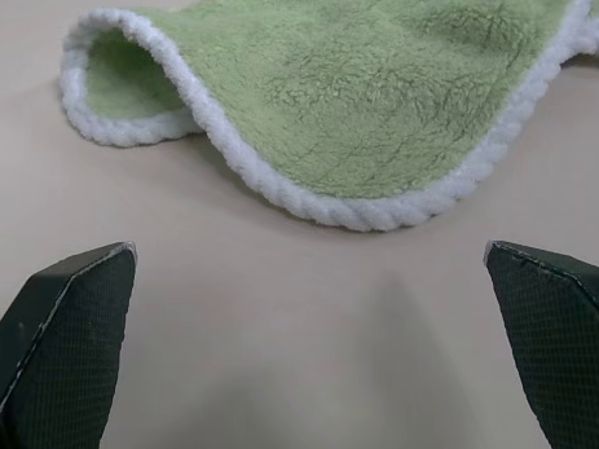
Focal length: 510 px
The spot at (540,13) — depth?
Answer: Roughly 16.2 centimetres.
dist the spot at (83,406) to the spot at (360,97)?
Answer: Roughly 12.2 centimetres.
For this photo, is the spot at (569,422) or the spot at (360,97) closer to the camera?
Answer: The spot at (569,422).
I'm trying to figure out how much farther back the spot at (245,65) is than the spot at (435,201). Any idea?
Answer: Roughly 2.8 centimetres.
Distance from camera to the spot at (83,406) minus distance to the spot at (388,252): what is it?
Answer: Roughly -6.0 centimetres.
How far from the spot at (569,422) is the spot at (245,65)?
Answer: Roughly 13.4 centimetres.
